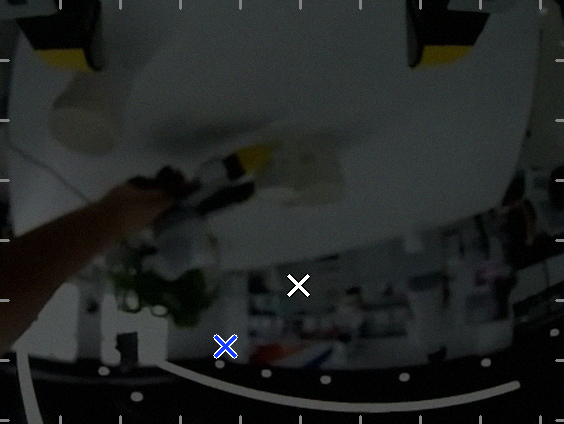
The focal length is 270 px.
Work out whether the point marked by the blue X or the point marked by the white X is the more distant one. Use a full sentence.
Comparing how far the point marked by the blue X and the point marked by the white X are from the camera, the farther is the point marked by the blue X.
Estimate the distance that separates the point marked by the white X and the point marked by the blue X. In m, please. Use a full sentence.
The real-world distance between the point marked by the white X and the point marked by the blue X is approximately 5.235 m.
